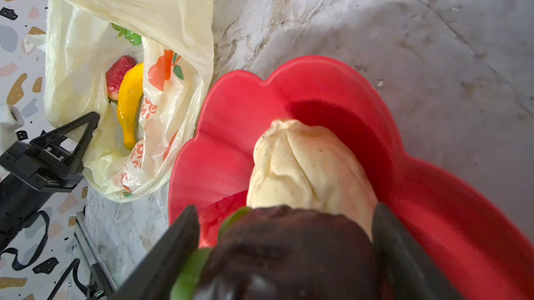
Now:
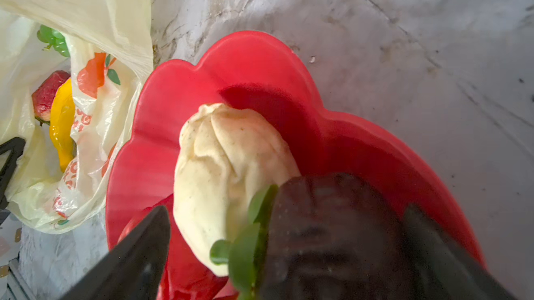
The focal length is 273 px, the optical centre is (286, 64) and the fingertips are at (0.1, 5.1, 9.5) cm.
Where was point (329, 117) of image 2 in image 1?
[410, 161]
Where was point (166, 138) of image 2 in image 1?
[229, 141]
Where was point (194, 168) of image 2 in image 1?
[273, 187]
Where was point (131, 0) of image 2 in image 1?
[197, 1]
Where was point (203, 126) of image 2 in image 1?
[279, 142]
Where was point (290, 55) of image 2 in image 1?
[367, 87]
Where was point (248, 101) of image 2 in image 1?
[317, 117]
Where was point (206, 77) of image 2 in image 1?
[275, 92]
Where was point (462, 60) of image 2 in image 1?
out of view
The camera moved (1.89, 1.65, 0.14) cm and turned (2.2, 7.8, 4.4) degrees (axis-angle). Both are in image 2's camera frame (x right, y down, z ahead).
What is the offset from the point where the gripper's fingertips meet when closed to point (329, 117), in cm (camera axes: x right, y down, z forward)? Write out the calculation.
Match in image 1: (410, 161)
Lens distortion: small
Corrected for the turn = (410, 161) rotated by (-2.2, -7.8, -4.4) degrees = (376, 159)
Shift in x = 376 − 329 = 47 px
Pixels from centre = 376 − 286 = 90 px
Depth = (focal length × move right − pixels from centre × move ahead) ÷ shift = (273 × 1.89 − 90 × 0.14) ÷ 47 = (515.97 − 12.6) ÷ 47 = 503.37 ÷ 47 = 10.7 cm
Right of the camera ≈ 1.7 cm
Down from the camera ≈ 1.9 cm
From the fingertips = (right, down, depth) − fingertips = (1.7, 1.9, 10.7) − (0.1, 5.1, 9.5) = (1.6, -3.2, 1.2) cm
Would closing now pinch that exact spot? no
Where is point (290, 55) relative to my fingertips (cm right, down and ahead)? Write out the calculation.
Match in image 1: (367, 87)
Lens distortion: small
Corrected for the turn = (367, 87) rotated by (-2.2, -7.8, -4.4) degrees = (330, 92)
Shift in x = 330 − 290 = 40 px
Pixels from centre = 330 − 286 = 44 px
Depth = (focal length × move right − pixels from centre × move ahead) ÷ shift = (273 × 1.89 − 44 × 0.14) ÷ 40 = (515.97 − 6.16) ÷ 40 = 509.81 ÷ 40 = 12.7 cm
Right of the camera = (x − centre x) × depth ÷ focal length = (290 − 286) × 12.7 ÷ 273 = 0.2 cm
Down from the camera = (y − centre y) × depth ÷ focal length = (55 − 64) × 12.7 ÷ 273 = -0.4 cm
From the fingertips = (right, down, depth) − fingertips = (0.2, -0.4, 12.7) − (0.1, 5.1, 9.5) = (0.1, -5.5, 3.2) cm
Would closing now pinch that exact spot? no
